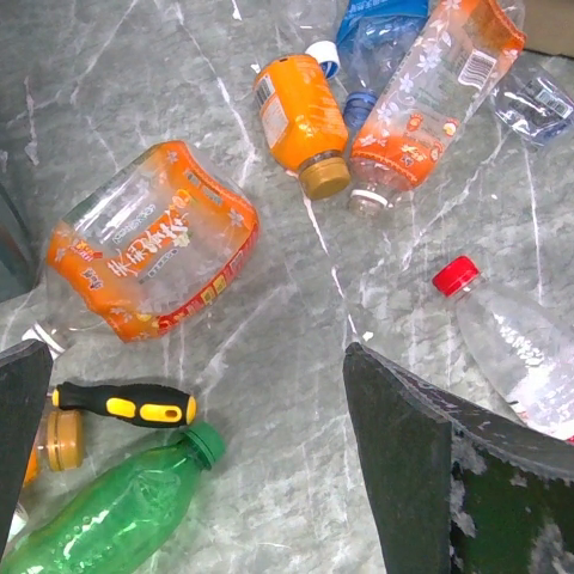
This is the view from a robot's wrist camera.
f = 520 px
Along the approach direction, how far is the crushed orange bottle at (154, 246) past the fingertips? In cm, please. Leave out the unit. 18.6
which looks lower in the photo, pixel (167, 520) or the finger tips Pixel (167, 520).
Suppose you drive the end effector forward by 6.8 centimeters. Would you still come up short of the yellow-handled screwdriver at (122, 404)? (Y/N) Y.
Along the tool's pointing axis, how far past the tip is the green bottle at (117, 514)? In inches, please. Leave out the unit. 0.5
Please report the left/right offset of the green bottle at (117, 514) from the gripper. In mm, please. 55 to the left
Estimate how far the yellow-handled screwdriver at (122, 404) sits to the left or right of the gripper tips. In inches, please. 2.4 to the left
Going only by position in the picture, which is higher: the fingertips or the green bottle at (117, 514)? The fingertips.
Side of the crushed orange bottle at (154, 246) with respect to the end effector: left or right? left
